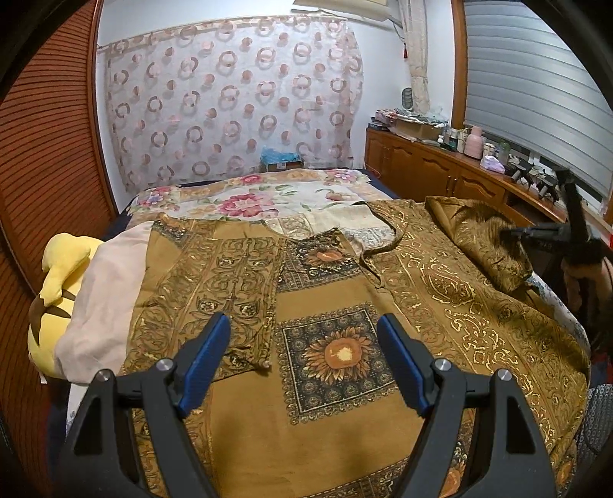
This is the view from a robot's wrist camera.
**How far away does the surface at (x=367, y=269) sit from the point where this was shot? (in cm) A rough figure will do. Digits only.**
26

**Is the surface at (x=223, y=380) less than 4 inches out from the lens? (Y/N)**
N

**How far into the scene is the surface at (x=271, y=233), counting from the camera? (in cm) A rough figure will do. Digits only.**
34

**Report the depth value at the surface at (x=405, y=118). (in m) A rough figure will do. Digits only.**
1.43

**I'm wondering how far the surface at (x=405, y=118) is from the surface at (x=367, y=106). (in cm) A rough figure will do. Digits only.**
60

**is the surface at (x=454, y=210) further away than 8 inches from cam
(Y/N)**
Y

